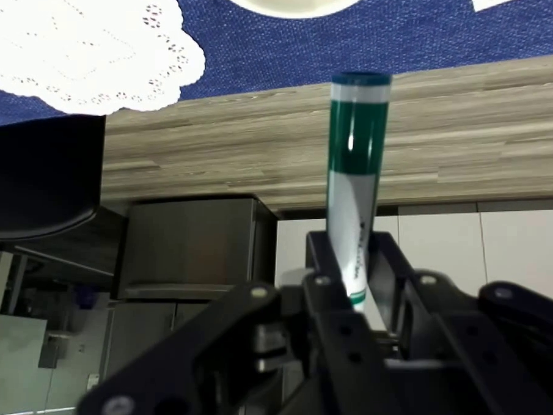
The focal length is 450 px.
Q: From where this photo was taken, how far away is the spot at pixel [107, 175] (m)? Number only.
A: 2.731
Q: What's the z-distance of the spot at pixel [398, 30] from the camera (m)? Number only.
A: 0.376
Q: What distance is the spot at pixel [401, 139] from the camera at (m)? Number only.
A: 2.150
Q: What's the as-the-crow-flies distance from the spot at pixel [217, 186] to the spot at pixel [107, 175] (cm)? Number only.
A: 66.9
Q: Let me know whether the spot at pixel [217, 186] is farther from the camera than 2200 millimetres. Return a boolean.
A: True
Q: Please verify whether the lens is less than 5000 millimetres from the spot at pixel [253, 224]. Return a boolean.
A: True
